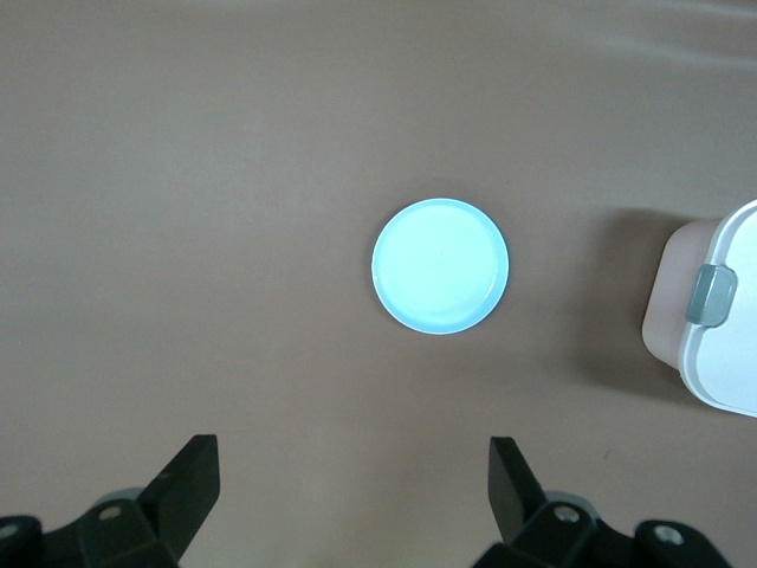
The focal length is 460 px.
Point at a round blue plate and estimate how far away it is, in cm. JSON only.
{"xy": [440, 266], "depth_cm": 63.5}
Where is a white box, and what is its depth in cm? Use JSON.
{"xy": [722, 355], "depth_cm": 49.1}
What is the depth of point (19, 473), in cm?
69.3
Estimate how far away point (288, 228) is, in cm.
64.2
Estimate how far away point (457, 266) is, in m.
0.634
